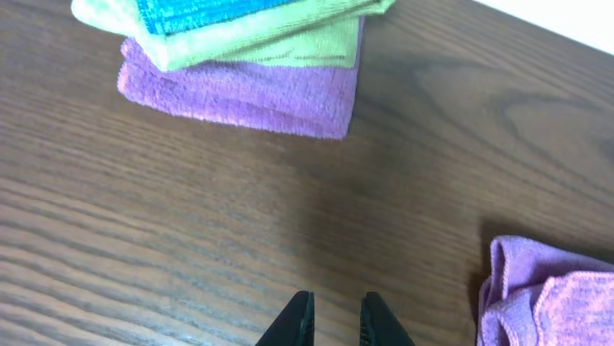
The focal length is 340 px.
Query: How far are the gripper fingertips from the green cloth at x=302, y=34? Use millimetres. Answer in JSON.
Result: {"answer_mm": 177}
